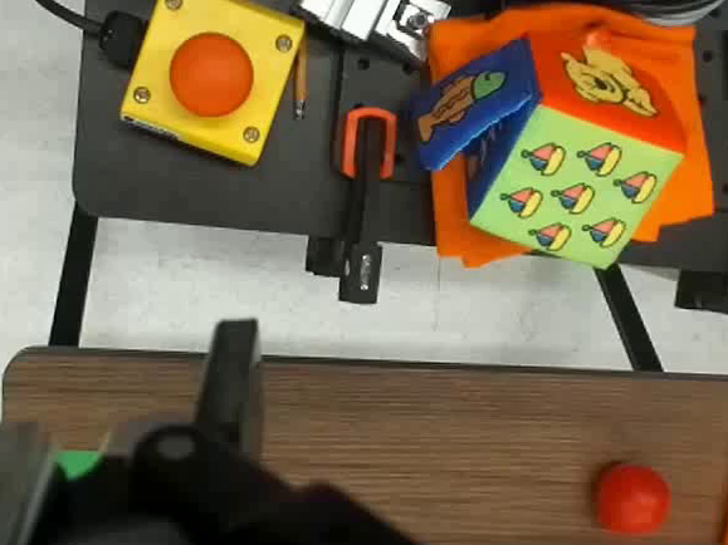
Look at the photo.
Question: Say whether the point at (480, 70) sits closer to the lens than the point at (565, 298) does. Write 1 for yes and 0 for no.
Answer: 1

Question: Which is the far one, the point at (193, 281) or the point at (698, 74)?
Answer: Looks like the point at (193, 281).

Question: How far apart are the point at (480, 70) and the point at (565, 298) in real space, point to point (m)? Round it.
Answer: It comes to 0.98 m.

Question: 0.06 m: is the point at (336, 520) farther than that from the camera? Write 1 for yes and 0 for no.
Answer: 1

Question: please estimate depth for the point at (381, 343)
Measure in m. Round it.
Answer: Depth: 1.32 m.

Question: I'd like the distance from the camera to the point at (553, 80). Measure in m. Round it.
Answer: Somewhere near 0.38 m.

